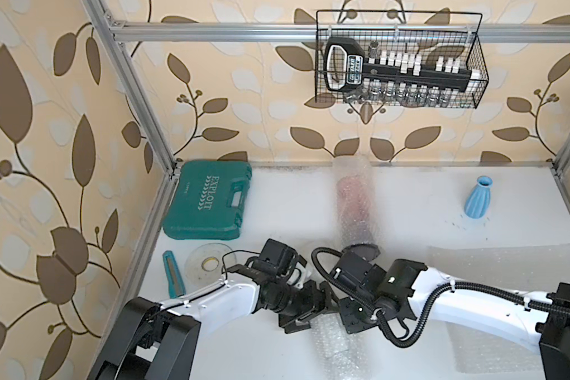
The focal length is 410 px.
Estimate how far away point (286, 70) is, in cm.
102.0
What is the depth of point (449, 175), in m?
1.216
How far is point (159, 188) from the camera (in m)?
1.238
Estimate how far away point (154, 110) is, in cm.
112.6
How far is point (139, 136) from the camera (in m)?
1.131
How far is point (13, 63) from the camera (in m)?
0.693
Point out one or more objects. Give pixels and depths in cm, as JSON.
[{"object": "bubble wrapped red vase", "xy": [355, 181], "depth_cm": 105.9}, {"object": "black socket tool set", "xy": [393, 76], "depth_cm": 84.6}, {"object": "green plastic tool case", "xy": [207, 199], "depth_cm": 108.3}]
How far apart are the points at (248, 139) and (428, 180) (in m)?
0.540
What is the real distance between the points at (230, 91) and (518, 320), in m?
0.875
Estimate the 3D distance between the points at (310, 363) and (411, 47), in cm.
73.8
